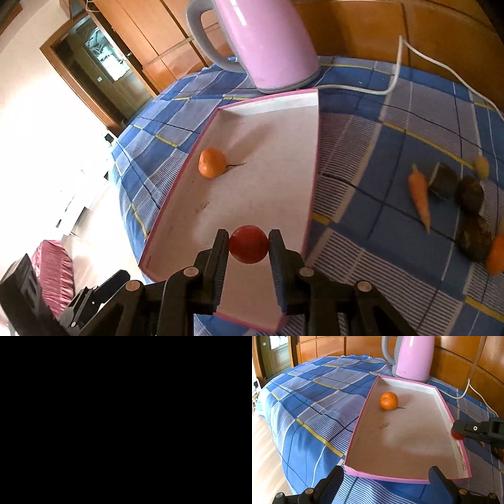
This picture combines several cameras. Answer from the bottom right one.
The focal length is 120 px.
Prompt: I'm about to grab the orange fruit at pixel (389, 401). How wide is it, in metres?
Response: Something like 0.04 metres.

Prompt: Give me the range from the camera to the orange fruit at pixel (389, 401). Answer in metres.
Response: 0.24 metres from the camera.

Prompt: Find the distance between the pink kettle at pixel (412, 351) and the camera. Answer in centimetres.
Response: Close to 31 centimetres.

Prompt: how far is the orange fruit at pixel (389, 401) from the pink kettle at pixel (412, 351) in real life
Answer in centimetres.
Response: Estimated: 23 centimetres.

